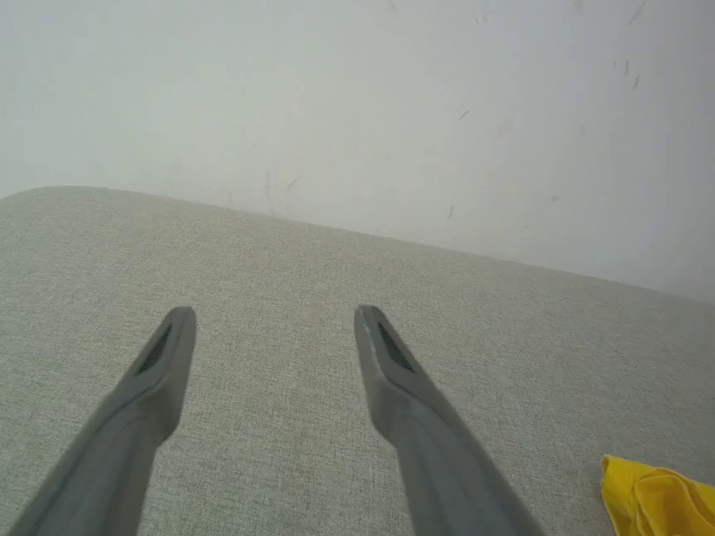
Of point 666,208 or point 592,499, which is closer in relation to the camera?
point 592,499

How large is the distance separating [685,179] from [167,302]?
2.134 ft

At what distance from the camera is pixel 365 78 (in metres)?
0.520

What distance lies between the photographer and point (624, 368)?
1.056ft

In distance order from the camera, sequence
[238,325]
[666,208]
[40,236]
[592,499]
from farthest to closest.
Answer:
[666,208] → [40,236] → [238,325] → [592,499]

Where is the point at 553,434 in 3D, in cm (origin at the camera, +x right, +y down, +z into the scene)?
(11.0, 9.5, 25.3)

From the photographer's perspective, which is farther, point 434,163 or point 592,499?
point 434,163

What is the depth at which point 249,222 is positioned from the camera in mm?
435

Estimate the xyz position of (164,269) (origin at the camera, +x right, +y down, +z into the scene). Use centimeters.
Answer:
(-15.9, 0.1, 31.7)

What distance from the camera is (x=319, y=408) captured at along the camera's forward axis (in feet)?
0.756

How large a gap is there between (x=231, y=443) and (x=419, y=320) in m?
0.170

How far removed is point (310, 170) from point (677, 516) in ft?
1.667

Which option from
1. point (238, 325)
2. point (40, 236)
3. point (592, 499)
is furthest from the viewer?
point (40, 236)

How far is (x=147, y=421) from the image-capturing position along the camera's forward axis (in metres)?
0.068

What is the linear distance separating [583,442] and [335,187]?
44.0 centimetres

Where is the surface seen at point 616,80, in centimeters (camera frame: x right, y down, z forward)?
(30.3, -22.2, 51.9)

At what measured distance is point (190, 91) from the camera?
532 mm

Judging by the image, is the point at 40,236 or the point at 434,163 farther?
the point at 434,163

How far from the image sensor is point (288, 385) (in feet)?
0.783

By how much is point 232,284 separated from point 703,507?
0.296 metres

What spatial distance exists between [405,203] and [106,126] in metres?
0.466

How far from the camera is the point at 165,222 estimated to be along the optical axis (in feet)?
1.309

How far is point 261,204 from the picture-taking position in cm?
62.0
